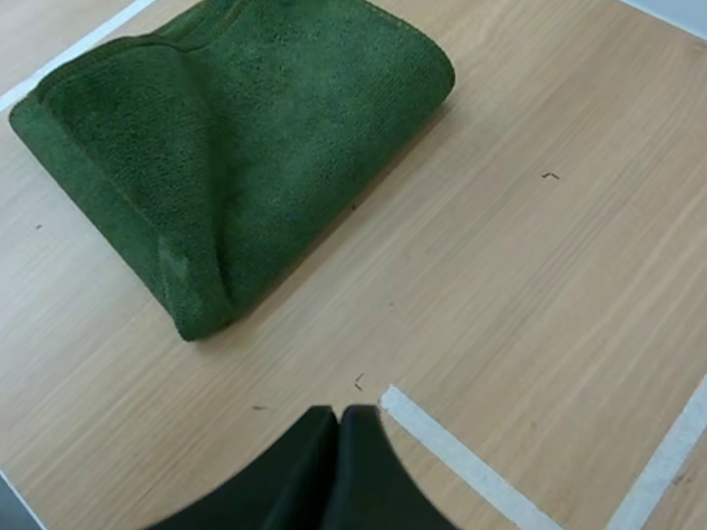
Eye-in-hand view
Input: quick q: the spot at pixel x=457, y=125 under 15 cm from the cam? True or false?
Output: False.
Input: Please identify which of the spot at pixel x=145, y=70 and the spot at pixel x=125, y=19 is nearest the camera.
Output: spot at pixel x=145, y=70
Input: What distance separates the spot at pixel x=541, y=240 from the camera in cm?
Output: 31.2
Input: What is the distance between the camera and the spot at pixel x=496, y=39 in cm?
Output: 38.4
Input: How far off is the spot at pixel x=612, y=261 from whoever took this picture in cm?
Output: 30.0
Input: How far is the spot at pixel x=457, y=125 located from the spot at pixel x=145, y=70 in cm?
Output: 17.2
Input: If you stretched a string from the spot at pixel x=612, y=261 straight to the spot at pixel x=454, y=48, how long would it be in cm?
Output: 17.6
